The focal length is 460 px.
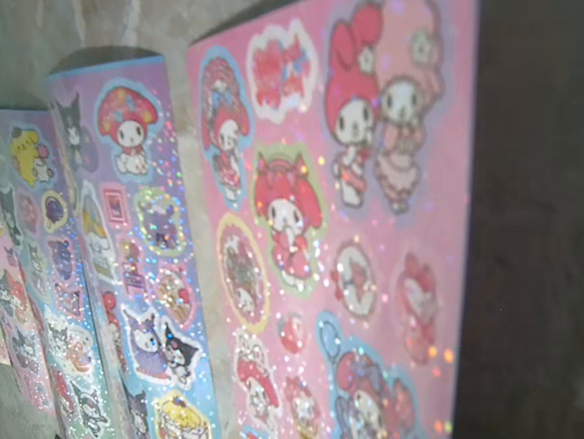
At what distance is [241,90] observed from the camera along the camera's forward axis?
0.318ft

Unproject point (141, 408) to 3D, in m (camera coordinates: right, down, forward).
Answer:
(-0.054, 0.066, 0.175)

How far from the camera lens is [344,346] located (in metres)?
0.087

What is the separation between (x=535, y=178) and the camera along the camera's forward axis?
0.058m

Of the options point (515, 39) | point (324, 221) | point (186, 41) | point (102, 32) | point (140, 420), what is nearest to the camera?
point (515, 39)

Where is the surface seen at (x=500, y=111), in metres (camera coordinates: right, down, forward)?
(0.028, -0.013, 0.059)

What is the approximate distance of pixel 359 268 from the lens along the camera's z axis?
0.080m

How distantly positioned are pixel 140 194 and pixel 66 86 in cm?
4.7

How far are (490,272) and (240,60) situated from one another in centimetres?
6.1

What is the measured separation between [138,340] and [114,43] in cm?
8.6

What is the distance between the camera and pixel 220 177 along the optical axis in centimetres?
10.9

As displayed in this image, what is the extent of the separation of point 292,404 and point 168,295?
53mm

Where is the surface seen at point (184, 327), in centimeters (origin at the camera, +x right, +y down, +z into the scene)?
(-3.0, 3.0, 13.7)

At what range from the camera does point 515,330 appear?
0.064m

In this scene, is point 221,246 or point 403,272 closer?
point 403,272

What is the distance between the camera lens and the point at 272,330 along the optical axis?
105mm

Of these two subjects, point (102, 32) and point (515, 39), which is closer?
point (515, 39)

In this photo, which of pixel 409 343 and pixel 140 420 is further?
pixel 140 420

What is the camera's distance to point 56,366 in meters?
0.247

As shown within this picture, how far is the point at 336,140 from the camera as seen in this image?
0.078 m

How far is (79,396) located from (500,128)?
23.0 cm

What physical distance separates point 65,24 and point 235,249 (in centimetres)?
8.8

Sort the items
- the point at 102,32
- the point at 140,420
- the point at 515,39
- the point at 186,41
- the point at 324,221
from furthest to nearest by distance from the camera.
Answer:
the point at 140,420, the point at 102,32, the point at 186,41, the point at 324,221, the point at 515,39
